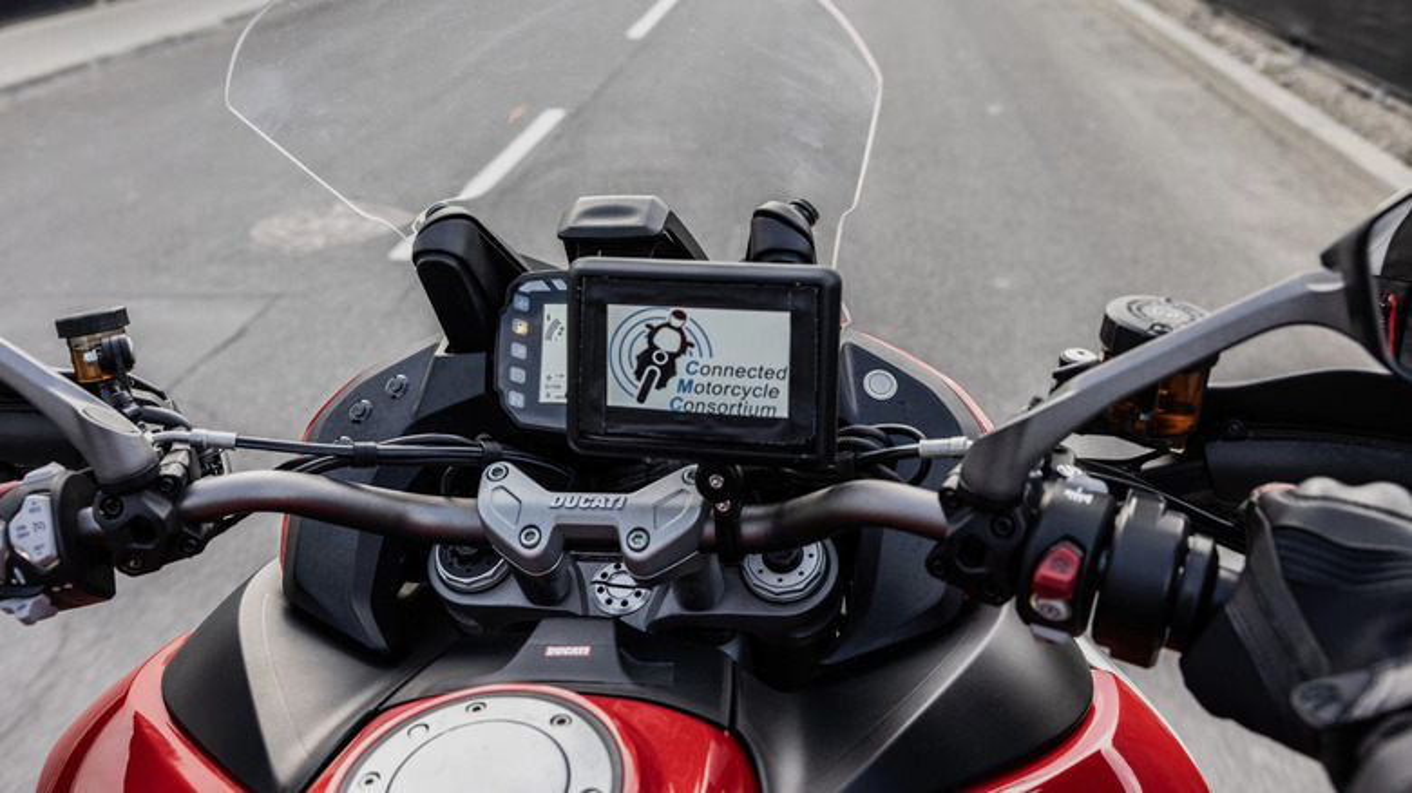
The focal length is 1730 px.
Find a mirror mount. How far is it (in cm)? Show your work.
Position in the image: (1139, 372)
Opposite edges: (962, 477), (1338, 274)
Span in the image = sqrt((1338 - 962)^2 + (477 - 274)^2) = 427 px
Actual span ≈ 24.3 cm
Depth = focal length * actual span / span in the image = 1730 * 24.3 / 427 = 98.5 cm
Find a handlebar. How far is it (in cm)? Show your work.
Position in the image: (696, 525)
Opposite edges: (62, 498), (1221, 580)
Span in the image = sqrt((1221 - 62)^2 + (580 - 498)^2) = 1162 px
Actual span ≈ 76.5 cm
Depth = focal length * actual span / span in the image = 1730 * 76.5 / 1162 = 113.9 cm
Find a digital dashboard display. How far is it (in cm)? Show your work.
Position in the image: (534, 352)
Opposite edges: (533, 428), (536, 272)
Span in the image = sqrt((536 - 533)^2 + (428 - 272)^2) = 156 px
Actual span ≈ 12.0 cm
Depth = focal length * actual span / span in the image = 1730 * 12.0 / 156 = 133.1 cm
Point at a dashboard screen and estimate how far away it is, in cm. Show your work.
Position in the image: (705, 361)
Opposite edges: (571, 350), (835, 368)
Span in the image = sqrt((835 - 571)^2 + (368 - 350)^2) = 265 px
Actual span ≈ 16.7 cm
Depth = focal length * actual span / span in the image = 1730 * 16.7 / 265 = 109.0 cm
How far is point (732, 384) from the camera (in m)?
1.095
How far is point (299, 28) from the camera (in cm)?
140.8
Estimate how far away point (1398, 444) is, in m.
1.197
